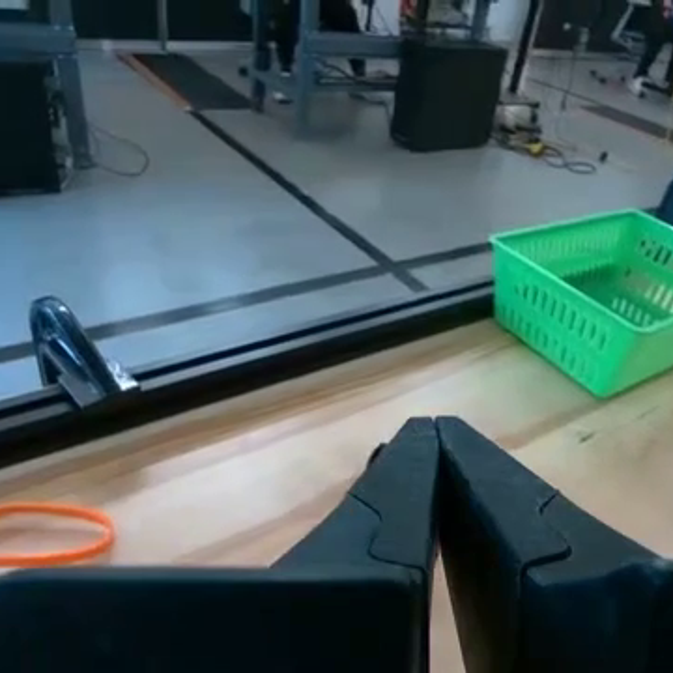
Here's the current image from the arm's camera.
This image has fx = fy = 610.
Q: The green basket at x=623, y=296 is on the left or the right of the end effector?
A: right
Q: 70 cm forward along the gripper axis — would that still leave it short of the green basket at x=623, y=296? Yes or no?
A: no
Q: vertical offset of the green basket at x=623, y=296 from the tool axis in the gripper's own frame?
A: down: 6.3 cm
